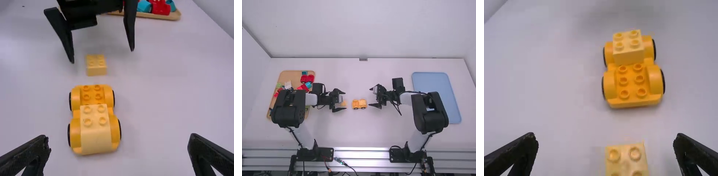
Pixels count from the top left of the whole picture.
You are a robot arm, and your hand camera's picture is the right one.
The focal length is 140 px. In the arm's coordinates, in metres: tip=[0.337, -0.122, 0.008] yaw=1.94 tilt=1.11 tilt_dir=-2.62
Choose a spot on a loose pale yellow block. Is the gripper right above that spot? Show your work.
Loose pale yellow block: pixel (624, 161)
Spot straight below the gripper: (613, 149)
Error right in the image ≈ 0.008 m
Error up in the image ≈ -0.009 m
Image right, in the arm's axes = (cos(yaw), sin(yaw)) = (cos(1.94), sin(1.94)) = (-0.361, 0.933)
Image up, in the arm's axes = (-sin(yaw), cos(yaw)) = (-0.933, -0.361)
Move = error right × image right + error up × image up = 0.008 × (-0.361, 0.933) + (-0.009) × (-0.933, -0.361) = (0.006, 0.011) m
Target = tip + move = (0.337, -0.122) + (0.006, 0.011) = (0.343, -0.111) m
Length of the move = √(0.006² + 0.011²) = 0.013 m
Lined up (within 0.02 m)? 0.013 < 0.02, so yes
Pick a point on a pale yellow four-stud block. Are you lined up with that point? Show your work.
Pale yellow four-stud block: pixel (629, 54)
Spot straight below the gripper: (613, 149)
Error right in the image ≈ 0.024 m
Error up in the image ≈ 0.088 m
Image right, in the arm's axes = (cos(yaw), sin(yaw)) = (cos(1.94), sin(1.94)) = (-0.361, 0.933)
Image up, in the arm's axes = (-sin(yaw), cos(yaw)) = (-0.933, -0.361)
Move = error right × image right + error up × image up = 0.024 × (-0.361, 0.933) + 0.088 × (-0.933, -0.361) = (-0.091, -0.009) m
Target = tip + move = (0.337, -0.122) + (-0.091, -0.009) = (0.246, -0.131) m
Length of the move = √((-0.091)² + (-0.009)²) = 0.091 m
Lined up (within 0.02 m)? 0.091 ≥ 0.02, so no
